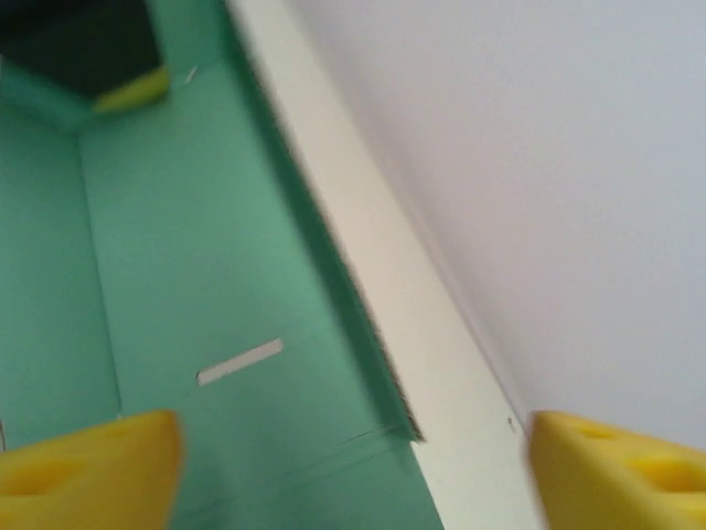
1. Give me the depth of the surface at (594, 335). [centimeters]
Somewhere near 49.8cm.
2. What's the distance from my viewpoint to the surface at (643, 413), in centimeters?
I'd say 48.3cm.
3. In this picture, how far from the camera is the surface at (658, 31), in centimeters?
That's 41.0cm.
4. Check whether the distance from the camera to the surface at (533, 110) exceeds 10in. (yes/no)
Yes.
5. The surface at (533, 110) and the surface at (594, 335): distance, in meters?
It's about 0.268m.
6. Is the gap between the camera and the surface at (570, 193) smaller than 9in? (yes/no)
No.
